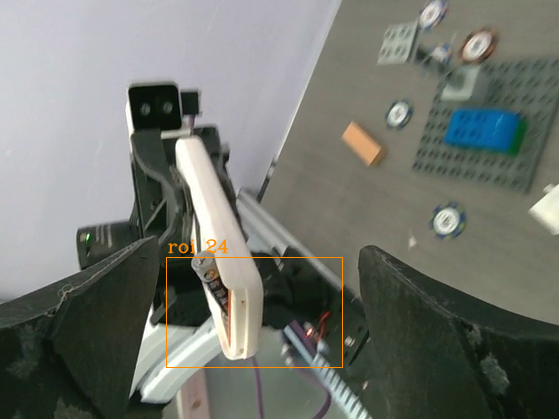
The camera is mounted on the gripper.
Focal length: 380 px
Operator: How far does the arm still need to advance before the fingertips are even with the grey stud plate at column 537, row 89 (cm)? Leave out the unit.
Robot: 22.9
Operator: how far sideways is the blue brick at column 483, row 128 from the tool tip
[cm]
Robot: 20.4 right
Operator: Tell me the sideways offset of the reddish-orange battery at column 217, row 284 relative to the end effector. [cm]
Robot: 1.7 left
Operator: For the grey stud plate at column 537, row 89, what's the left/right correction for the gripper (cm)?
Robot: 25.8 right
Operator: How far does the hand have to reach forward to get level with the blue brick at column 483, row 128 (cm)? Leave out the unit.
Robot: 19.9
